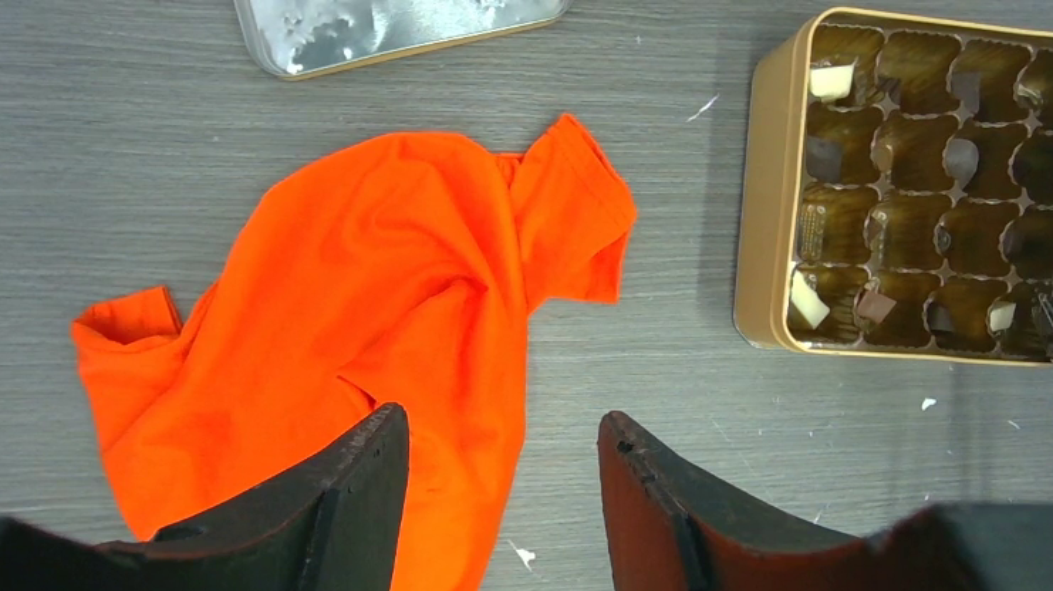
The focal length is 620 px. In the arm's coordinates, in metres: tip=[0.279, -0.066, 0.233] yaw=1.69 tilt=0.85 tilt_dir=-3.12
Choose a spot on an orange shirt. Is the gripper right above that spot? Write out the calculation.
Orange shirt: pixel (380, 314)
Where the gripper would land: (469, 370)
Offset right in the picture ≈ -0.048 m
Offset up in the picture ≈ 0.030 m
Picture right, in the arm's axes = (cos(yaw), sin(yaw)) = (cos(1.69), sin(1.69)) = (-0.119, 0.993)
Picture up, in the arm's axes = (-sin(yaw), cos(yaw)) = (-0.993, -0.119)
Move = offset right × picture right + offset up × picture up = -0.048 × (-0.119, 0.993) + 0.030 × (-0.993, -0.119) = (-0.024, -0.051) m
New position = tip + move = (0.279, -0.066) + (-0.024, -0.051) = (0.255, -0.117) m
Length of the move = √((-0.024)² + (-0.051)²) = 0.056 m
Lined up (within 0.02 m)? 0.056 ≥ 0.02, so no
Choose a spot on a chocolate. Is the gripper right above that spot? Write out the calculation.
Chocolate: pixel (959, 158)
Where the gripper would land: (469, 370)
Offset right in the picture ≈ 0.282 m
Offset up in the picture ≈ 0.121 m
Picture right, in the arm's axes = (cos(yaw), sin(yaw)) = (cos(1.69), sin(1.69)) = (-0.119, 0.993)
Picture up, in the arm's axes = (-sin(yaw), cos(yaw)) = (-0.993, -0.119)
Move = offset right × picture right + offset up × picture up = 0.282 × (-0.119, 0.993) + 0.121 × (-0.993, -0.119) = (-0.154, 0.266) m
New position = tip + move = (0.279, -0.066) + (-0.154, 0.266) = (0.125, 0.200) m
Length of the move = √((-0.154)² + 0.266²) = 0.307 m
Lined up (within 0.02 m)? 0.307 ≥ 0.02, so no
